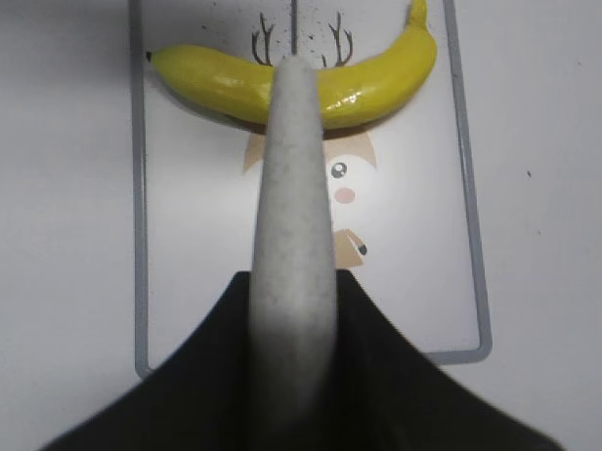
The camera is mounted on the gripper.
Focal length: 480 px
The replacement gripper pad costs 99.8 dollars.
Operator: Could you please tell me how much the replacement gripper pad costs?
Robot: The replacement gripper pad costs 99.8 dollars.
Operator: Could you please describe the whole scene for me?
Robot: A yellow banana lies across a pale rectangular board or tray with a grey rim and a cartoon deer-like design. A blurry grey gripper part reaches in from the bottom of the view, in front of the banana. The surface around the board is plain and light-coloured.
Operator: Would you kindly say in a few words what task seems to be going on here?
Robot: Picking up or placing a banana
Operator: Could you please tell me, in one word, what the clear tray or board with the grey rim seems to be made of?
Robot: Plastic
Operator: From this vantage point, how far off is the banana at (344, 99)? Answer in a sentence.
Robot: The distance between the camera and the banana at (344, 99) comes out to 289 millimeters.
